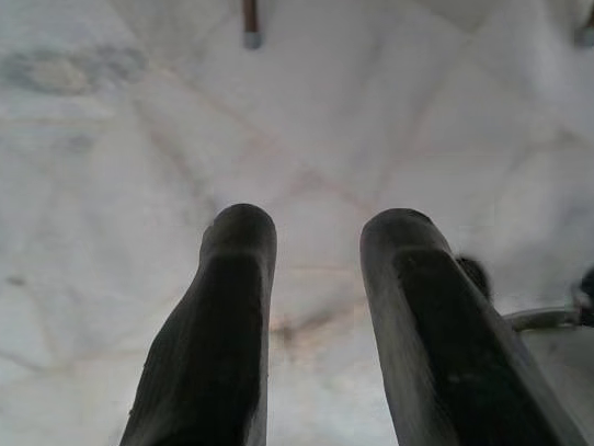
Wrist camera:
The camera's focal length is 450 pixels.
pixel x=551, y=141 or the floor at x=99, y=143 in front:
pixel x=551, y=141
dist pixel x=580, y=176 to the floor at x=99, y=143:
27.1 in
depth to pixel x=357, y=56:
25.2 in
distance to pixel x=65, y=349 minus distance to pixel x=580, y=176:
4.7 in
farther from viewpoint pixel x=90, y=344 vs pixel x=251, y=7:
pixel x=90, y=344
pixel x=390, y=42 distance from lens:
25.0 in
spatial distance pixel x=551, y=141 to pixel x=390, y=42:
10.0 in
